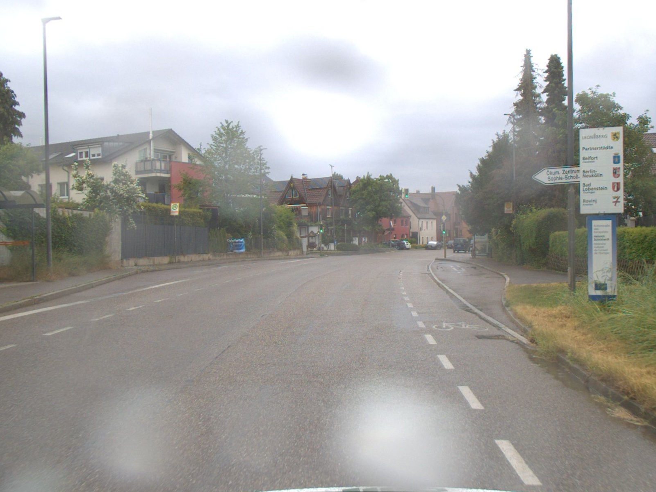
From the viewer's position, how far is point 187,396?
680 centimetres

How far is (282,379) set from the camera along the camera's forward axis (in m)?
7.70

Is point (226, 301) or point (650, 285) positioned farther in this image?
point (226, 301)

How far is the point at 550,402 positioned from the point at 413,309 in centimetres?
927

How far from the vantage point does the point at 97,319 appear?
510 inches

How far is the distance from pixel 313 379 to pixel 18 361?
3.76 m

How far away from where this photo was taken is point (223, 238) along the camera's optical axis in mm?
47476

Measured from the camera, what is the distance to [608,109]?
34.5m

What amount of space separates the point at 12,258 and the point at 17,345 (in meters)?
14.5

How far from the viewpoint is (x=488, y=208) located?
3813cm

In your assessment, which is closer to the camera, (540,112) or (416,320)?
(416,320)

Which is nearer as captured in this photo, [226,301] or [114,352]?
[114,352]

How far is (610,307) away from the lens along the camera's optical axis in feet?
27.4

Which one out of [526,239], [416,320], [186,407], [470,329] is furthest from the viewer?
[526,239]

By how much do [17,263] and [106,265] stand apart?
667 centimetres

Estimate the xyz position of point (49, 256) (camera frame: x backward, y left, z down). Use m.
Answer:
(-22.02, 9.05, 0.31)

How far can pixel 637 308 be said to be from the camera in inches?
326

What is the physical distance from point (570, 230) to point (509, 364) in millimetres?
22970

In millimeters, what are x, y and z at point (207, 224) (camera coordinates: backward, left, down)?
(-44309, 7969, -1389)

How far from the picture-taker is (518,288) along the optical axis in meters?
19.1

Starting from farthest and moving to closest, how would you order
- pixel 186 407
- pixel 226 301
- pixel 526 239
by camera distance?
pixel 526 239 > pixel 226 301 > pixel 186 407

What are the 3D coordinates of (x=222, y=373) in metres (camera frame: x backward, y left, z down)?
(-7.90, 1.24, 1.44)

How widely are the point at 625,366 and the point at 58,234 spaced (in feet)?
75.4
